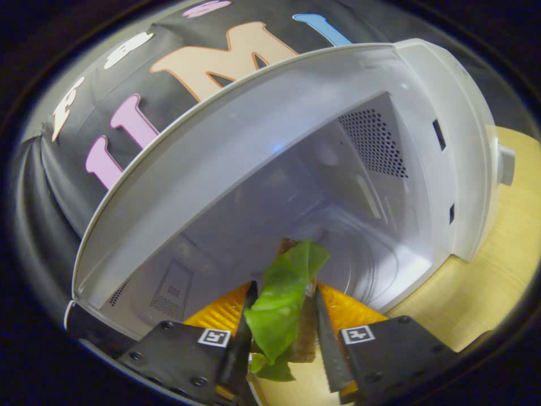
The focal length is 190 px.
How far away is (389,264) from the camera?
154 mm

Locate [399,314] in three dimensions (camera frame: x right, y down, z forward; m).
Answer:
(0.146, 0.144, 0.124)

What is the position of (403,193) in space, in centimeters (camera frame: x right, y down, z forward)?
(11.1, -1.0, 12.1)

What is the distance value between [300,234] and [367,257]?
124mm

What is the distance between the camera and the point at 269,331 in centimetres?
7.0

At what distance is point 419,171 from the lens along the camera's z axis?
9.0cm

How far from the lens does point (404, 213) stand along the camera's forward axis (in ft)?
0.439

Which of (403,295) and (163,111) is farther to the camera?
(163,111)

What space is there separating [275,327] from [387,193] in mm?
153

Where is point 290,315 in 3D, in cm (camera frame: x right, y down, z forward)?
(1.0, 6.9, 8.0)

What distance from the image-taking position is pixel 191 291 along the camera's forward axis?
0.743 ft

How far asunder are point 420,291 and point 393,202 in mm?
133

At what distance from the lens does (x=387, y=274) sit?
145 millimetres

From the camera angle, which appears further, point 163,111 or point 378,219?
point 163,111

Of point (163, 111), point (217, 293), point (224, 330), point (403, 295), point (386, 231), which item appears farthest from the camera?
point (163, 111)

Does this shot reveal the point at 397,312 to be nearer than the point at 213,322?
No

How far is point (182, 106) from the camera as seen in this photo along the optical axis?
13.38 inches

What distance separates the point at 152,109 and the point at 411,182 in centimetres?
52.9

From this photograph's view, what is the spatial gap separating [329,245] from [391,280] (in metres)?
0.108

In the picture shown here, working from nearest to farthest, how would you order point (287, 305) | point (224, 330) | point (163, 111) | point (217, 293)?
point (224, 330), point (287, 305), point (217, 293), point (163, 111)

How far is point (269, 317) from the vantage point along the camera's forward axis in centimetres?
7.7

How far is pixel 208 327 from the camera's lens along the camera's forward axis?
0.062 metres
